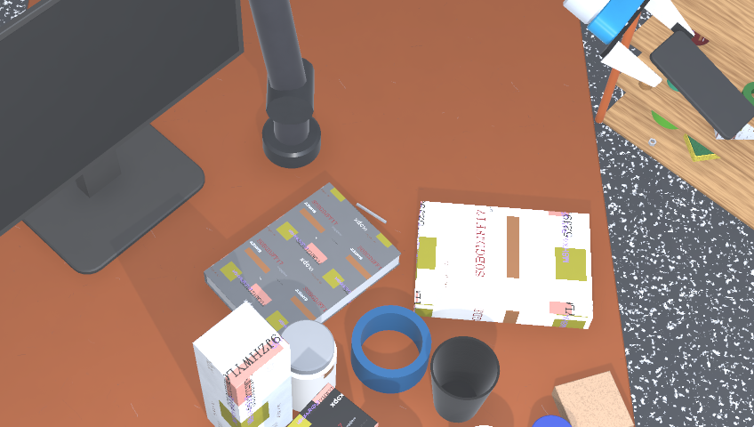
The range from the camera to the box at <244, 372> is 1.24 meters.
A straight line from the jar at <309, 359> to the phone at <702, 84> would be 0.61 meters long.
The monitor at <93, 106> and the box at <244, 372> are 0.41 meters apart.
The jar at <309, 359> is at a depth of 1.35 meters.
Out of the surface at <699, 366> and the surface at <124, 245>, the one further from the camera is the surface at <699, 366>.
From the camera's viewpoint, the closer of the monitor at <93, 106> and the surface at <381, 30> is the monitor at <93, 106>.
